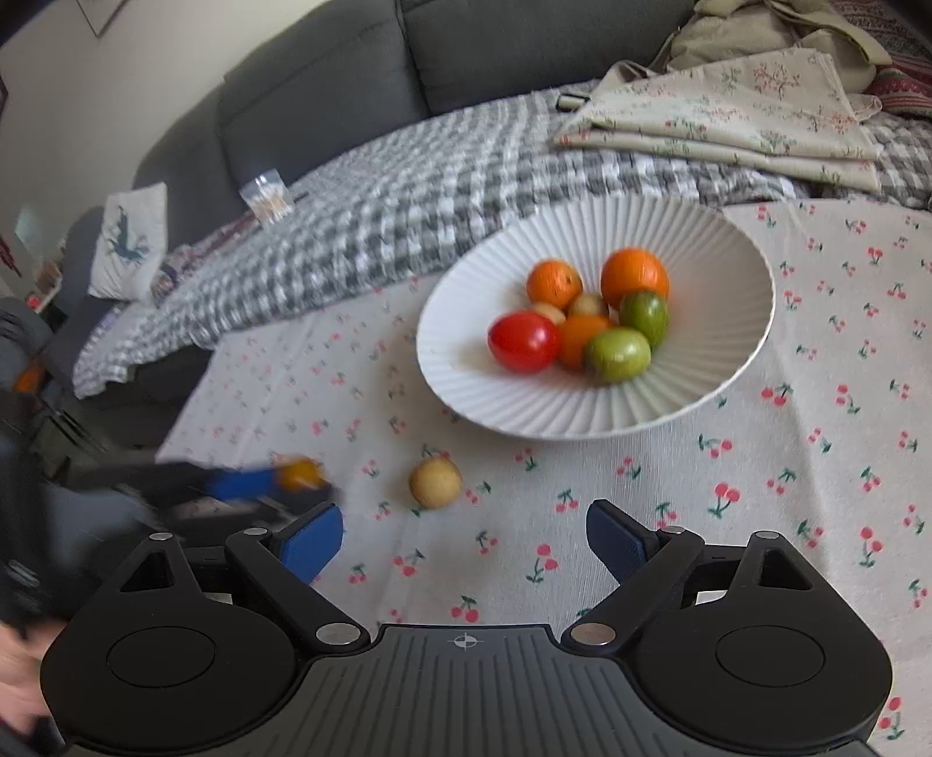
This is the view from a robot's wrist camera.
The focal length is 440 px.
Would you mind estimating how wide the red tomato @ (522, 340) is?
1.4 in, roughly.

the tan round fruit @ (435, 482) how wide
Probably around 1.1 in.

